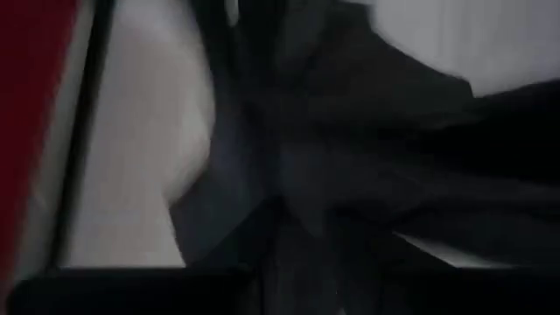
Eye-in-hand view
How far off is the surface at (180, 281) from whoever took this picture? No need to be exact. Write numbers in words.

four centimetres

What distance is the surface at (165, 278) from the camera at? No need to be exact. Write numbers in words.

four centimetres

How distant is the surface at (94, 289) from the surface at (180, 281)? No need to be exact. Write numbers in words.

one centimetre

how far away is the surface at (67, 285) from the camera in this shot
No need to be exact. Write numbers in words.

four centimetres

